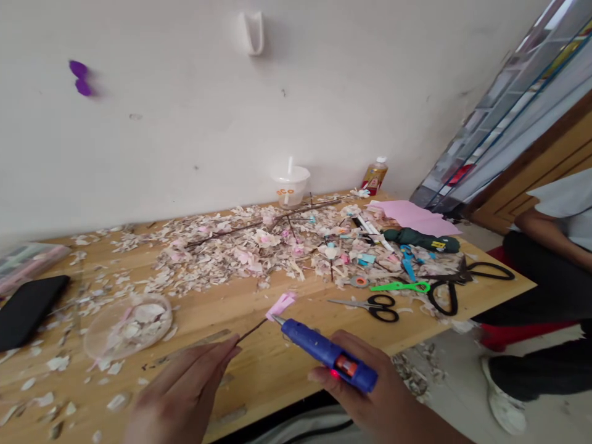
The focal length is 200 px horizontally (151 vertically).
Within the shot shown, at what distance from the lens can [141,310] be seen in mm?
366

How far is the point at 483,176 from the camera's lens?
1432 millimetres

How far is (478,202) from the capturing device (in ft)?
5.140

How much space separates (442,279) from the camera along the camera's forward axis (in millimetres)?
444

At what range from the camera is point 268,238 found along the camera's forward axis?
0.427 m

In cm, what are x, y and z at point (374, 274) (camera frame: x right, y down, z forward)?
(18.0, 15.7, 44.6)

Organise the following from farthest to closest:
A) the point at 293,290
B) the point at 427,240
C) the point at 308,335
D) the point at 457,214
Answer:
the point at 457,214 > the point at 427,240 > the point at 293,290 > the point at 308,335

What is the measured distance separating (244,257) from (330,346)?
28.8cm

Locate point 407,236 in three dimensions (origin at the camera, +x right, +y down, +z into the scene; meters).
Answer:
(0.291, 0.049, 0.509)

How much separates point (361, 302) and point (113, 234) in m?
0.681

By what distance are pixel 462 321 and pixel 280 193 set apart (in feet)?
1.824

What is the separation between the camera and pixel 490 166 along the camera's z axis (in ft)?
4.466

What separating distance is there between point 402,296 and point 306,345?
0.990 feet

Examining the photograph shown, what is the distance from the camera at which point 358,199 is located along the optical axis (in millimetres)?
707

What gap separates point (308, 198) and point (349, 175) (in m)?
0.183

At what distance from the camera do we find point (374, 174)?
25.84 inches

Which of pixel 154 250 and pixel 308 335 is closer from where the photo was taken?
pixel 308 335

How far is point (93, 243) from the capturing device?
20.53 inches

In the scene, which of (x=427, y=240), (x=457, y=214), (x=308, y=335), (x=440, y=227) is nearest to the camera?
(x=308, y=335)

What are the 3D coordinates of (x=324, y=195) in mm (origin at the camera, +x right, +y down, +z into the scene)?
(108, -135, 730)

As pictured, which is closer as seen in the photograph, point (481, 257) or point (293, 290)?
point (293, 290)

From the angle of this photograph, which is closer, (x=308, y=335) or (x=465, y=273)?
(x=308, y=335)

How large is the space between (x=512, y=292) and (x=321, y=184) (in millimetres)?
611
